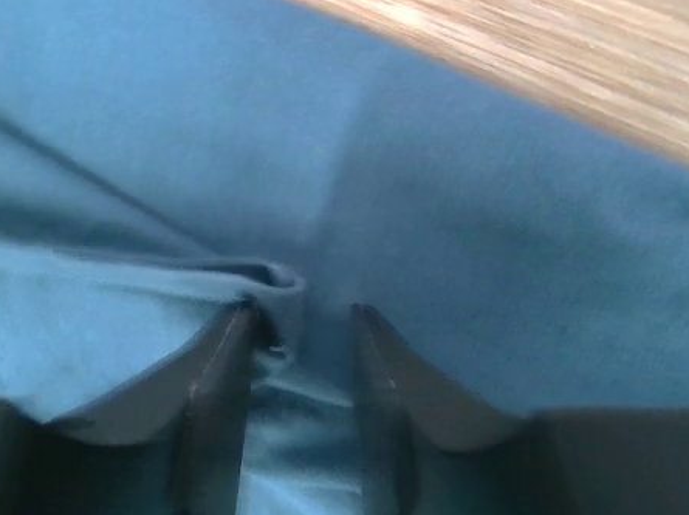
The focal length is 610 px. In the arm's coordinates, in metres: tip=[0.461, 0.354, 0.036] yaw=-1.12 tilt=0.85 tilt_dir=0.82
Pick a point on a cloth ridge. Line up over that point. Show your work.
Cloth ridge: pixel (268, 279)
Going straight down, the gripper lands at: (297, 318)
Offset right in the image ~ -0.009 m
Offset up in the image ~ 0.009 m
Image right, in the arm's axes = (cos(yaw), sin(yaw)) = (cos(-1.12), sin(-1.12)) = (0.436, -0.900)
Image up, in the arm's axes = (-sin(yaw), cos(yaw)) = (0.900, 0.436)
Move = offset right * image right + offset up * image up = -0.009 * (0.436, -0.900) + 0.009 * (0.900, 0.436) = (0.004, 0.012) m
Target = tip + move = (0.461, 0.354) + (0.004, 0.012) = (0.465, 0.366) m
Length of the move = sqrt(0.004**2 + 0.012**2) = 0.013 m
Lined up before the move (within 0.02 m)? 0.013 < 0.02, so yes
